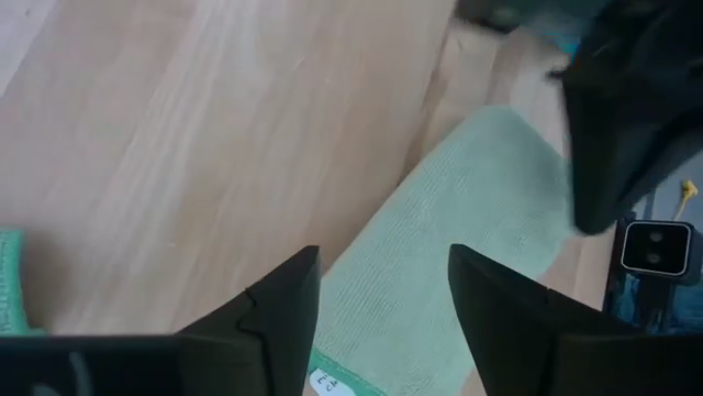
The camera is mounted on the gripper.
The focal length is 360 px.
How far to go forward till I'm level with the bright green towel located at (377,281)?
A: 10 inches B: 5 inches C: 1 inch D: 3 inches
D
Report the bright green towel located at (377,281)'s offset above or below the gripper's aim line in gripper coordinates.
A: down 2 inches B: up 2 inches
A
